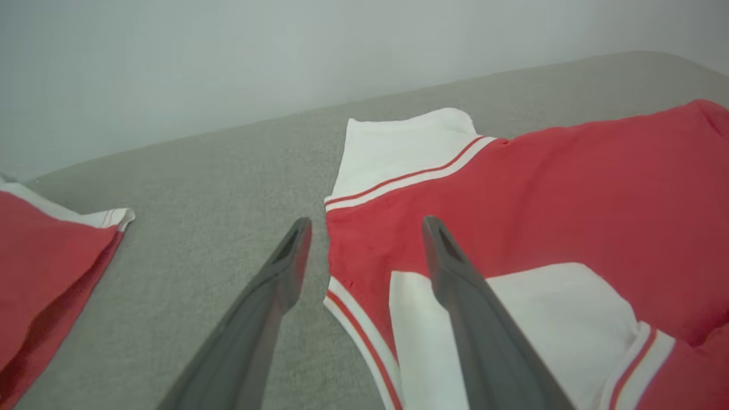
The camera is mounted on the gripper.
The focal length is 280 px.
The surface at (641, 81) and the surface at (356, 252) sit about 44.3 centimeters from each other.
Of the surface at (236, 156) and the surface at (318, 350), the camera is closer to the surface at (318, 350).
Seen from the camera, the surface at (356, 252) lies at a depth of 18.6 centimeters.
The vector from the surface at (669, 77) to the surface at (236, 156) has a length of 56.3 centimeters.
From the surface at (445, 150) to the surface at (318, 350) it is 19.0 centimeters.
